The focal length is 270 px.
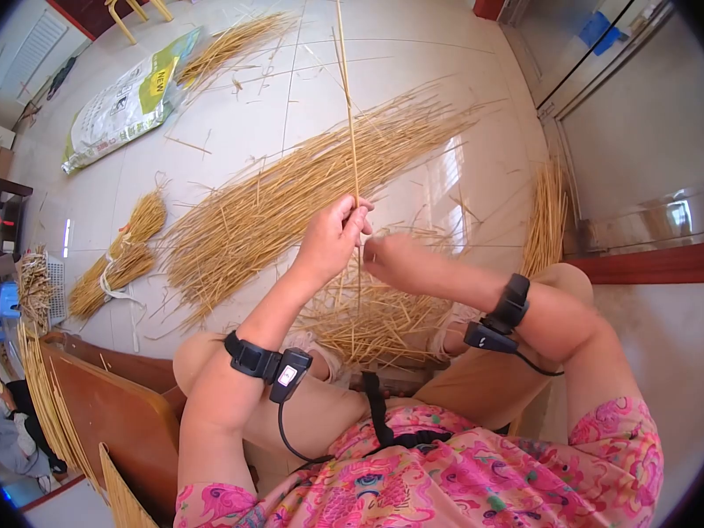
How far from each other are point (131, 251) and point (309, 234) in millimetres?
769

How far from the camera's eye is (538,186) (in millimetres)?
673

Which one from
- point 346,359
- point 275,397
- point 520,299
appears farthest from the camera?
point 346,359

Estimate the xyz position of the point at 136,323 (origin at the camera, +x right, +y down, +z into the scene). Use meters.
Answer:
(-0.778, 0.222, 0.737)

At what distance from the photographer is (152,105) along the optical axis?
28.21 inches

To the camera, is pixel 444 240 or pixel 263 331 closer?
pixel 263 331

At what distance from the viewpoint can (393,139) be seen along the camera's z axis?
71.6 cm

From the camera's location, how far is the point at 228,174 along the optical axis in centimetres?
75.5

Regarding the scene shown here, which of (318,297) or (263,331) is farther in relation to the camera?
(318,297)

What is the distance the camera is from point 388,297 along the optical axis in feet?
2.248

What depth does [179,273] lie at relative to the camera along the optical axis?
71.7cm

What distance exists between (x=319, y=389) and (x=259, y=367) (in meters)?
0.191

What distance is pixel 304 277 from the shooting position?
297 millimetres

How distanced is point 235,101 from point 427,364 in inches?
41.27

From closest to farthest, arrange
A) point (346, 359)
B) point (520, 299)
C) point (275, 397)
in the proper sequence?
point (520, 299)
point (275, 397)
point (346, 359)

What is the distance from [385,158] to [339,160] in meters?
0.127

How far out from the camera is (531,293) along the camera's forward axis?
0.852 feet

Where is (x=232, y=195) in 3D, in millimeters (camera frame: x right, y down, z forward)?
(-355, -202, 732)

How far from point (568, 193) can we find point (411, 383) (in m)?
0.762

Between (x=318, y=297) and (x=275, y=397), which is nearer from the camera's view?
(x=275, y=397)

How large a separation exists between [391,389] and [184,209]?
0.809 meters

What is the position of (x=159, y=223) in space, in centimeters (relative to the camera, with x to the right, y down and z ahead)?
(-63.1, -12.9, 71.7)

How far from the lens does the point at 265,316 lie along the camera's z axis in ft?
0.935
